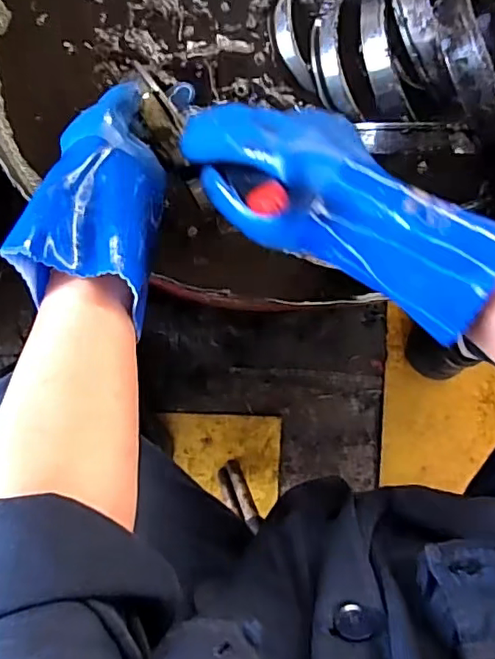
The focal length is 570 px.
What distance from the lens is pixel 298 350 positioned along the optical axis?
0.888 m

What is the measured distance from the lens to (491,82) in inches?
18.79

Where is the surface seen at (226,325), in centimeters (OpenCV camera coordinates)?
(-3.2, -0.7, 84.5)

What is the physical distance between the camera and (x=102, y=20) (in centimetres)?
53.0

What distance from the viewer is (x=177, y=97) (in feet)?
1.576

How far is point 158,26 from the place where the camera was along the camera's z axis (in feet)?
1.748

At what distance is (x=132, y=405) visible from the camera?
1.198ft

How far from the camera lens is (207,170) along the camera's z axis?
0.405 metres

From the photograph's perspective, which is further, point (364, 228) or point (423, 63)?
point (423, 63)

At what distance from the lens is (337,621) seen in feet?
0.992

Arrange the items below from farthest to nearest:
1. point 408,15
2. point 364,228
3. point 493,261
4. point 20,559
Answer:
point 408,15
point 364,228
point 493,261
point 20,559

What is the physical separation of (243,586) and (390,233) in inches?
9.96

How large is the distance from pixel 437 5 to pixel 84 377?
0.460 meters

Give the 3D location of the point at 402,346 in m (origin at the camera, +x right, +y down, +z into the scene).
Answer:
(0.242, 0.024, 0.897)

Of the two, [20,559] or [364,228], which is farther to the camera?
[364,228]

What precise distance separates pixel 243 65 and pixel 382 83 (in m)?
0.141

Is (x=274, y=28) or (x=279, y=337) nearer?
(x=274, y=28)

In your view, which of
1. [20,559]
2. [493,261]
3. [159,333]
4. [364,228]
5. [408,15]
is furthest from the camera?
[159,333]

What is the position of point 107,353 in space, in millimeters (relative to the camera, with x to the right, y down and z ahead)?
(-87, 14, 354)

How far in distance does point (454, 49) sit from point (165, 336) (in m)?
0.538

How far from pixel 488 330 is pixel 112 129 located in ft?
0.970

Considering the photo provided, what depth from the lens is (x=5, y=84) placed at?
524mm

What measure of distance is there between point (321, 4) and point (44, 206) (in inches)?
14.82
